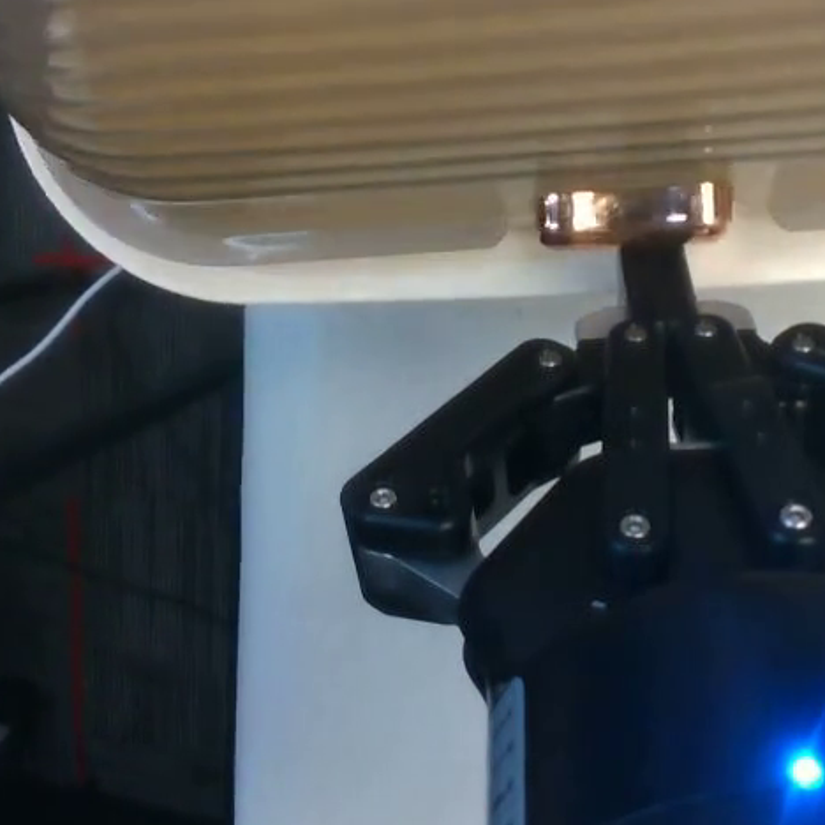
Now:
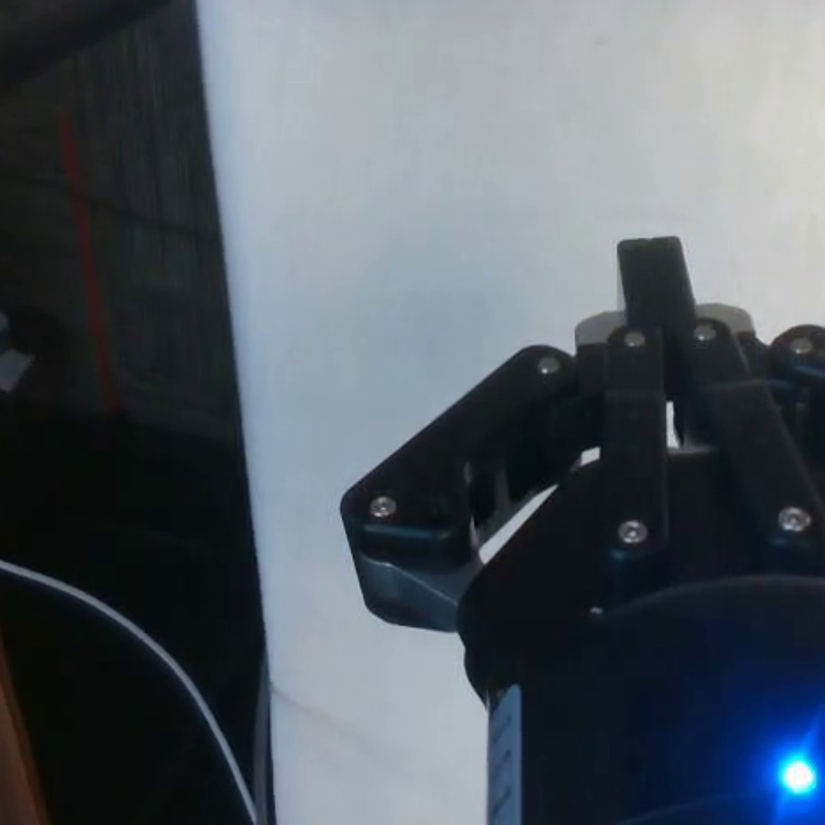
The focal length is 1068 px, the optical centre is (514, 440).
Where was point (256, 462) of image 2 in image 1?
[242, 798]
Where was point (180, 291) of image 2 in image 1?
[163, 658]
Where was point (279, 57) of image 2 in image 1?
[290, 451]
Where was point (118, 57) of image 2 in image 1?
[129, 447]
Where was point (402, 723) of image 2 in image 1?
out of view
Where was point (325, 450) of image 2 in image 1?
[306, 783]
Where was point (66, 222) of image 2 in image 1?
[60, 595]
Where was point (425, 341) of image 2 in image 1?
[399, 677]
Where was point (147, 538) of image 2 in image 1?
out of view
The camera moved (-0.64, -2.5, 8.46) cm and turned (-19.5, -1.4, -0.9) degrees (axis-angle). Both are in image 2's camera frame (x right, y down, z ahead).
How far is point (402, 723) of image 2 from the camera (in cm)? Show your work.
Same point in image 1: out of view, so can't triangulate
Estimated depth: about 60.2 cm
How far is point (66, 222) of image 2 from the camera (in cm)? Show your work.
Same point in image 1: (60, 595)
Lens distortion: small
Corrected for the turn = (60, 595) rotated by (19.5, 1.4, 0.9) degrees = (87, 221)
Disparity in x = 87 - 66 = 21 px
Pixels from centre = 87 - 514 = -427 px
Depth = (focal length * move right - pixels from centre * move ahead) / disparity = (1068 * (-0.64) - (-427) * 8.46) / 21 = (-683.52 - (-3612.42)) / 21 = 2928.9 / 21 = 139.5 cm
